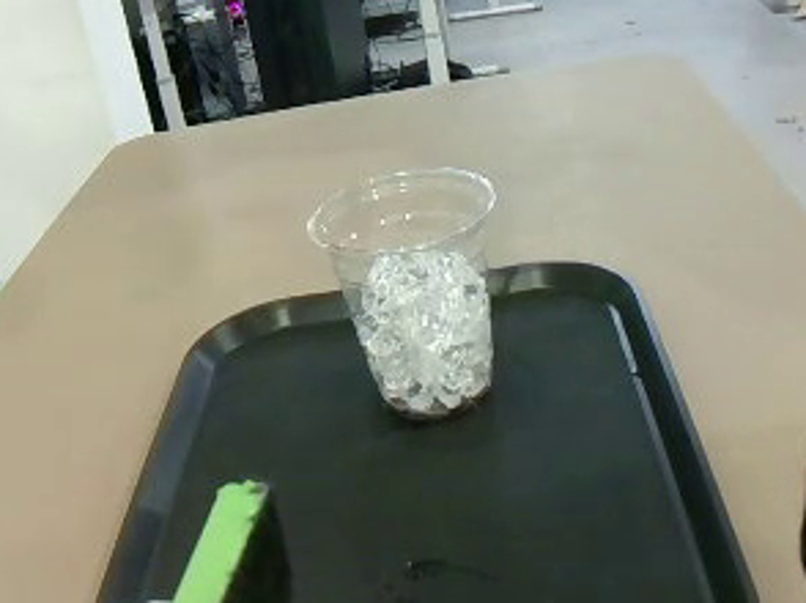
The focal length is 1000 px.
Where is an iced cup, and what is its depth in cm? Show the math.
Pixel: (401, 234)
Endpoints: (386, 177), (481, 393)
Size in pixels = sqrt((481 - 386)^2 + (393 - 177)^2) = 236 px
Physical size: about 11.2 cm
Distance = focal length * physical size / size in pixels = 1000 * 11.2 / 236 = 47.5 cm
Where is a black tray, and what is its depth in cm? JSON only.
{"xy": [524, 590], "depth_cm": 35.5}
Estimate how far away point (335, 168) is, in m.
0.829
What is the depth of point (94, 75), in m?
1.927
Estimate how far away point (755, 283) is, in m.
0.529
